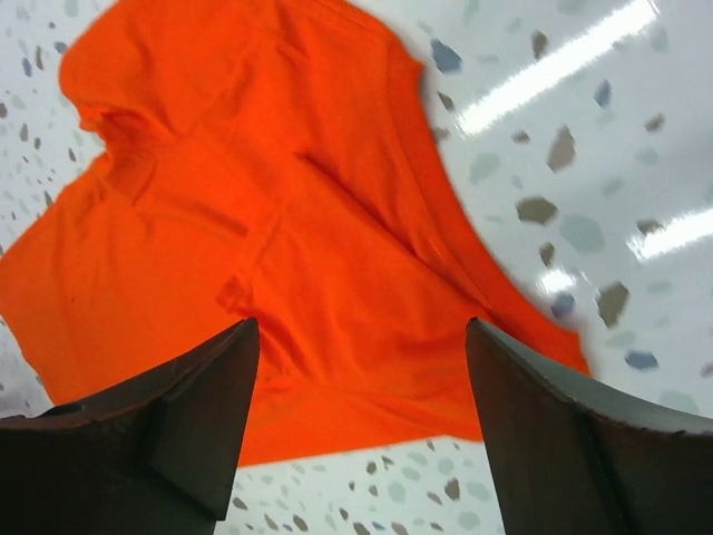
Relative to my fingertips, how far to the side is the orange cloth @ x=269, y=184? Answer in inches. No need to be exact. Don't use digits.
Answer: three inches to the left
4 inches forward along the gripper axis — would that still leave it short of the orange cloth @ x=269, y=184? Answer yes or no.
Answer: yes
